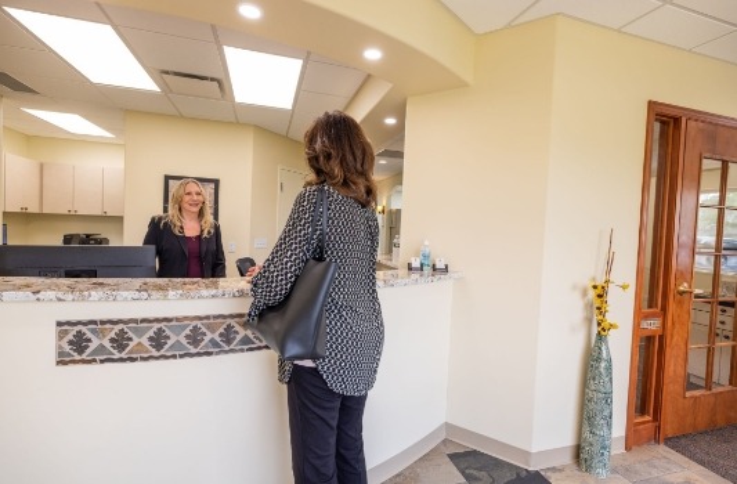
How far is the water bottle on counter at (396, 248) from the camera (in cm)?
317.2
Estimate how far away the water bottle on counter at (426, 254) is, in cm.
231.2
